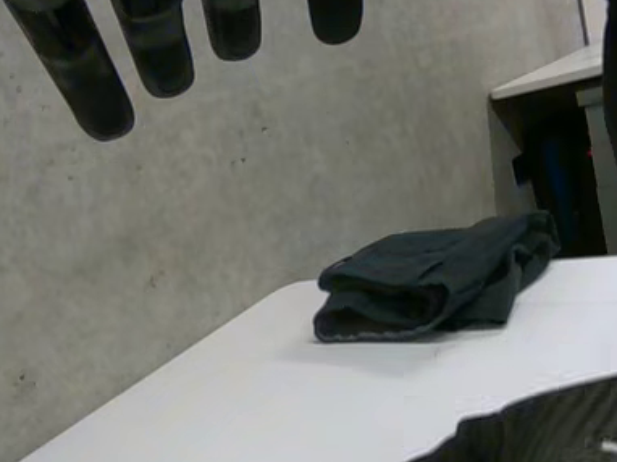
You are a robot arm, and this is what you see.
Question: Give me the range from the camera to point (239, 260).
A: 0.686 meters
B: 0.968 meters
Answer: B: 0.968 meters

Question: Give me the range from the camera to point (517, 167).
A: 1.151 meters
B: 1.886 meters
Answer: B: 1.886 meters

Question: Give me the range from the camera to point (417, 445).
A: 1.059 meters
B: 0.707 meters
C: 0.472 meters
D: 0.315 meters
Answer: C: 0.472 meters

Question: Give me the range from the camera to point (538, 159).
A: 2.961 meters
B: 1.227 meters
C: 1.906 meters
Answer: C: 1.906 meters

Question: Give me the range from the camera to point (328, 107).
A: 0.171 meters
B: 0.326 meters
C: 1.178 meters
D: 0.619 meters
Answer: C: 1.178 meters

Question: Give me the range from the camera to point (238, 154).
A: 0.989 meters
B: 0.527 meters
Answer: A: 0.989 meters

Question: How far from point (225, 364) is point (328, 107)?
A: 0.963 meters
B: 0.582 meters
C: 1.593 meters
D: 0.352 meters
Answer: B: 0.582 meters

